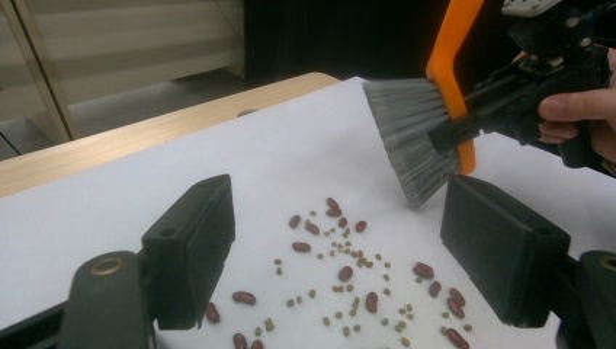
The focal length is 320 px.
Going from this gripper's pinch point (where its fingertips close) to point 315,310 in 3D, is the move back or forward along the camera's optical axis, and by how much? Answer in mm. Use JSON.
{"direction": "forward", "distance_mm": 121}

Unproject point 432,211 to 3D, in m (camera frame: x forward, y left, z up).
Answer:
(0.334, -0.132, -0.039)

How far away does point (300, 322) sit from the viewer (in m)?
0.226

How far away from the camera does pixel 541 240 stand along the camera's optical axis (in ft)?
0.214

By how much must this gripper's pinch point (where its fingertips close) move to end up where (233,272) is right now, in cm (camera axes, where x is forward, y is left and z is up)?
(13.9, 7.0, -7.1)

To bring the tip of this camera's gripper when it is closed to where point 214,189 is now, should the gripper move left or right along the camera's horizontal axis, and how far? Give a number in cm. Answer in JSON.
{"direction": "left", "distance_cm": 3.6}

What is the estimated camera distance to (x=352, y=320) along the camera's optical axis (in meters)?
0.231

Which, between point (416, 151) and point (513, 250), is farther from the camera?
point (416, 151)

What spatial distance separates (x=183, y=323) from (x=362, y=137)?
0.396 meters

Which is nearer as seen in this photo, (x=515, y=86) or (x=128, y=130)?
(x=515, y=86)

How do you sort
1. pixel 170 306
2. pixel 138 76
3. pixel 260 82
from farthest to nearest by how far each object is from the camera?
pixel 260 82 → pixel 138 76 → pixel 170 306

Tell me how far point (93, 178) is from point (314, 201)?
228mm

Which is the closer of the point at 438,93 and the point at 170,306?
the point at 170,306

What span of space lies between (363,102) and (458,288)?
35.2 cm

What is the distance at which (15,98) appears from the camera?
1.081 meters

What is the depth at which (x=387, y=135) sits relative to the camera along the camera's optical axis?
29.4 centimetres

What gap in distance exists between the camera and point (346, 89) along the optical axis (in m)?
0.573

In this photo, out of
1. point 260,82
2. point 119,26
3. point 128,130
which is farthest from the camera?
point 260,82

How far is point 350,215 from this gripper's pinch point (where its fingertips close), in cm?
20.8

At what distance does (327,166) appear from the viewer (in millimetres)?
380

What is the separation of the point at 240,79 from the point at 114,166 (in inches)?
65.53

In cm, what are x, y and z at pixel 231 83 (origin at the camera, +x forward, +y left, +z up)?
(184.4, 44.9, 53.4)

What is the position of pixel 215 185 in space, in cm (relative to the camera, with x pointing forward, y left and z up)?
(9.1, 2.7, -0.3)

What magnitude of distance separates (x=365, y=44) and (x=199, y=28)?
0.824 metres

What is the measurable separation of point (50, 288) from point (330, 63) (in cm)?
117.8

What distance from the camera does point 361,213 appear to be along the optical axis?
1.056ft

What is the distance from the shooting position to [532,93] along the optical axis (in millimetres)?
244
